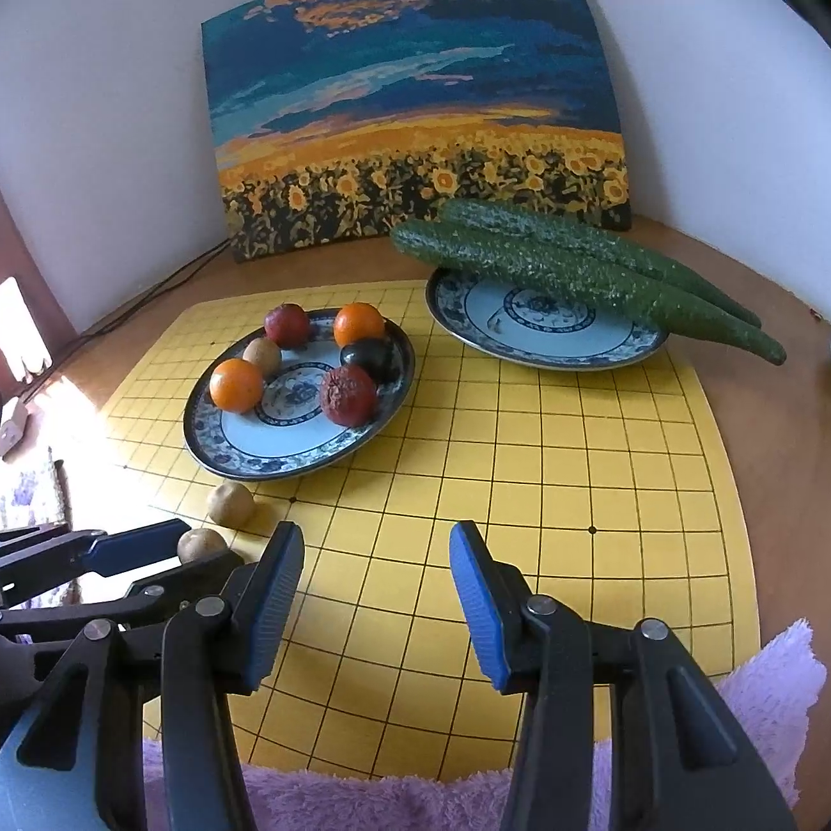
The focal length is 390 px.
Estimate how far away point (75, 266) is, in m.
0.416
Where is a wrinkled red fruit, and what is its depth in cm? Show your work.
Location: (347, 388)
Endpoints: (348, 365), (348, 427)
Size in the image = 427 - 365 = 62 px
Physical size ≈ 3.1 cm
Distance = focal length · physical size / size in the image = 390 · 3.1 / 62 = 19.5 cm
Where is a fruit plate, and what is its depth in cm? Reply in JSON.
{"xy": [283, 436], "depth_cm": 21.6}
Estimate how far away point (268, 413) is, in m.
0.232
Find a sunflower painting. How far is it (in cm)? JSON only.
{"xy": [354, 114], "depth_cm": 33.7}
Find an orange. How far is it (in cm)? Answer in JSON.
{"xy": [237, 382], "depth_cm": 21.9}
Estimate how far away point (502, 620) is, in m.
0.073
